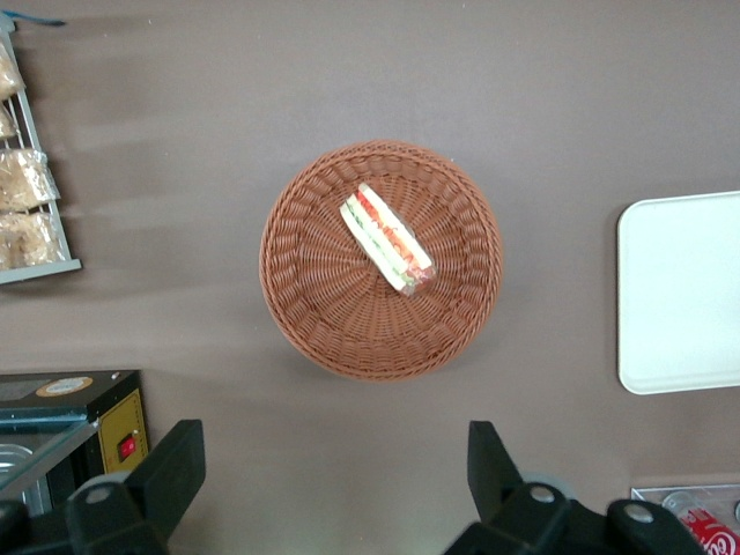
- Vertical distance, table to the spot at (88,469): 5.2 inches
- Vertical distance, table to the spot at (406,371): 2.0 inches
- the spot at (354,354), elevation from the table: 1.2 inches
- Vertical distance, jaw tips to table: 17.4 inches
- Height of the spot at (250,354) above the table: 0.0 inches
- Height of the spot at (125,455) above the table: 2.7 inches
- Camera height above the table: 23.4 inches
